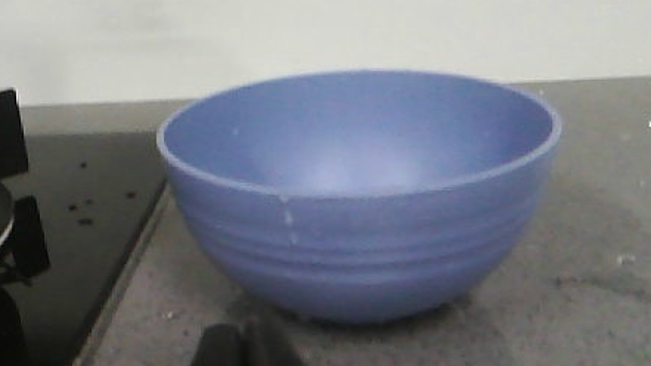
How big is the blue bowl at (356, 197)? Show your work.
Real span ≈ 12.3 cm
Edge pixels: (174, 197), (539, 197)
Span in the image = 539 − 174 = 365 px
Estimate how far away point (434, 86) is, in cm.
33.5
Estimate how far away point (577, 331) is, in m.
0.26
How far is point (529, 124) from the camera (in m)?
0.28
